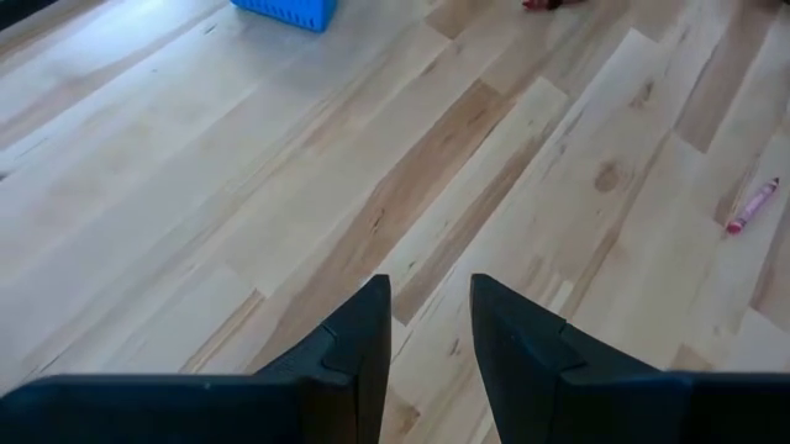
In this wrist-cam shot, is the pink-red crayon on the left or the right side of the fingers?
right
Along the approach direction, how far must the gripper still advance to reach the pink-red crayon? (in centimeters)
27.3
